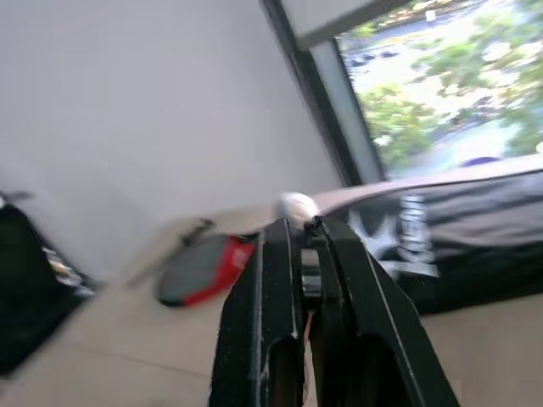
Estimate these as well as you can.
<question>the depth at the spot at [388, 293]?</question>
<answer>Somewhere near 65 millimetres.</answer>
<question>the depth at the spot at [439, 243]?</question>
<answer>Somewhere near 362 millimetres.</answer>
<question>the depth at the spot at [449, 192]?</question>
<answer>Somewhere near 429 millimetres.</answer>
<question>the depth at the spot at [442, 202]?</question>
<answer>Somewhere near 419 millimetres.</answer>
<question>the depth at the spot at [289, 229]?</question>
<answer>Somewhere near 86 millimetres.</answer>
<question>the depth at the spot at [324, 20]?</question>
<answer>Somewhere near 665 millimetres.</answer>
